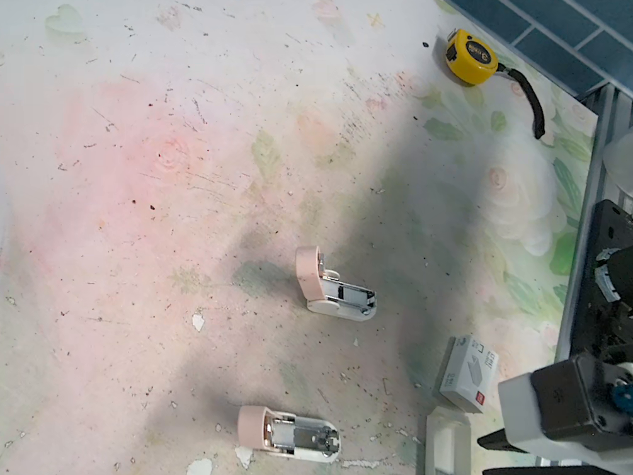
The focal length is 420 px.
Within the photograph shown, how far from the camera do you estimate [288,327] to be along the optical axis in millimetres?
350

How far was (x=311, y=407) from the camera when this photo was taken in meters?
0.335

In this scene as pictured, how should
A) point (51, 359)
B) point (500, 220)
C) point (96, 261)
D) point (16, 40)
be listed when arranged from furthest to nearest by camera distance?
point (500, 220) → point (16, 40) → point (96, 261) → point (51, 359)

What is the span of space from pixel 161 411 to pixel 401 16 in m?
0.519

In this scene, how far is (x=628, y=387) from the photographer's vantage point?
21.6cm

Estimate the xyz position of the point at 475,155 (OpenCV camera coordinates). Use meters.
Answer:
(0.169, -0.083, 0.540)

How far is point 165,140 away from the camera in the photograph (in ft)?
1.184

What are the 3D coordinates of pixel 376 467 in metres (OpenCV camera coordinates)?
(0.043, 0.166, 0.344)

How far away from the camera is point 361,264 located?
1.340 feet

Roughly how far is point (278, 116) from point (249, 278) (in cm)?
16.6

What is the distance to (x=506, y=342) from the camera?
0.455m

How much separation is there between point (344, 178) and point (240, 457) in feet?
0.844

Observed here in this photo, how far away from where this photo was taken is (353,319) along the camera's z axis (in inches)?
15.02

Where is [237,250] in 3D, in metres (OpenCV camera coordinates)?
(-0.069, 0.011, 0.354)

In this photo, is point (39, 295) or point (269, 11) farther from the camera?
point (269, 11)

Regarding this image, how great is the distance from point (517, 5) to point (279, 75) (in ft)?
1.283

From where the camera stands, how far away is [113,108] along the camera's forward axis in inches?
13.69

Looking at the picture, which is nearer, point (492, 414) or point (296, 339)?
point (296, 339)

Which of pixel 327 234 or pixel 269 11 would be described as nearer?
pixel 327 234

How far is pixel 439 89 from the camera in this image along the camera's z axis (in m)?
0.556

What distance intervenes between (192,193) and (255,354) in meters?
0.138

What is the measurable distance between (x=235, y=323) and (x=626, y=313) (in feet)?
1.359

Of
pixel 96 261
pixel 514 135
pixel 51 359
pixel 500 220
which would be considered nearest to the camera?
pixel 51 359
